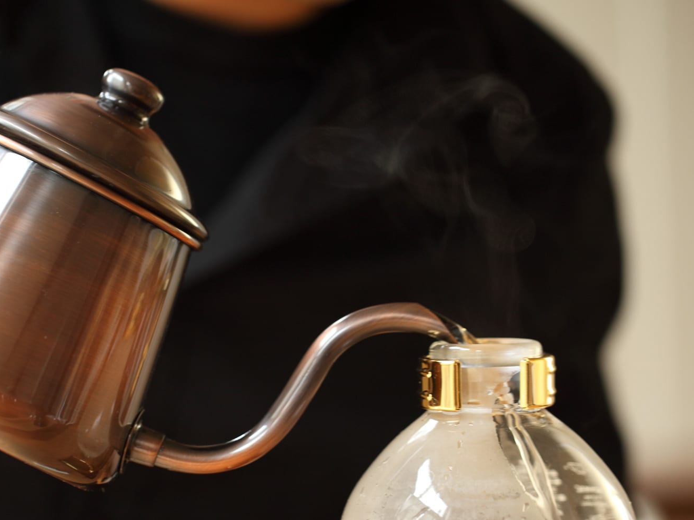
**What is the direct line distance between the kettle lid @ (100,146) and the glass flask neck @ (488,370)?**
15.4 cm.

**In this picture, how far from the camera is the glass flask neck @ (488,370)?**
43.1 cm.

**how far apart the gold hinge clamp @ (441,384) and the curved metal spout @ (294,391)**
5.2 cm.

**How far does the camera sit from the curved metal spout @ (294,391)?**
43.6 cm.

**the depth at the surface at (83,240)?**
41.9 cm.

